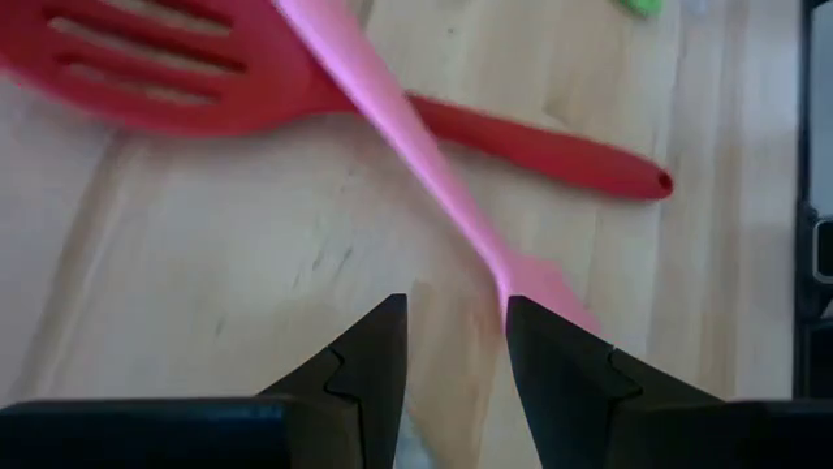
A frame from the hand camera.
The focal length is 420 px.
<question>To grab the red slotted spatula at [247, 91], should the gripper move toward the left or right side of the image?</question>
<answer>Left</answer>
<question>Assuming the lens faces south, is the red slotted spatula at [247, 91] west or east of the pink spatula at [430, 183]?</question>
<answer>East</answer>
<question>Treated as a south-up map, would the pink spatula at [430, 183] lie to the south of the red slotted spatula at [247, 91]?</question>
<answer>No</answer>
